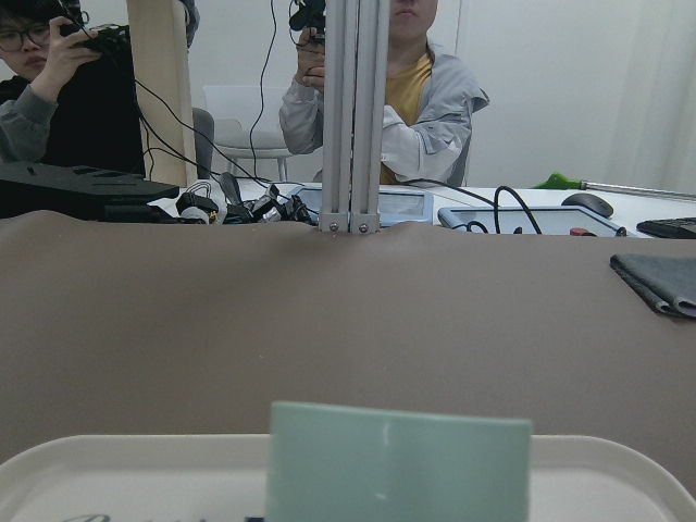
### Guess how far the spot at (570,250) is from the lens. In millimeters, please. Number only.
554

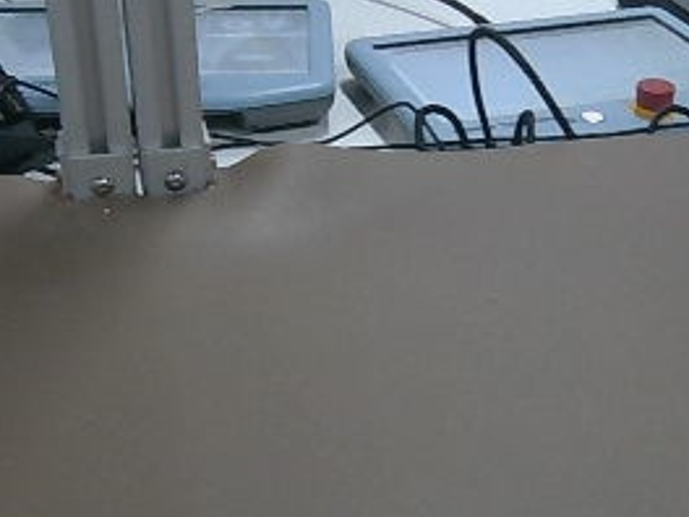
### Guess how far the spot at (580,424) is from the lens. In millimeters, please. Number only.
434

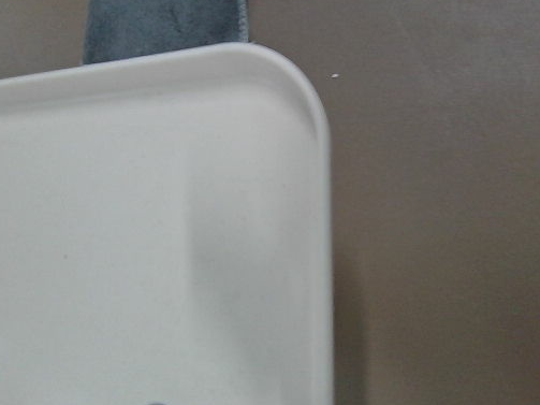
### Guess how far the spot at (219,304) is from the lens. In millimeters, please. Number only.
191

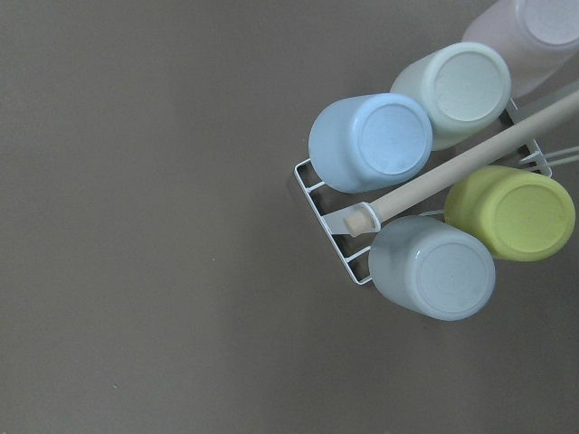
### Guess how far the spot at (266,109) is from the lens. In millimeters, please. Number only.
418

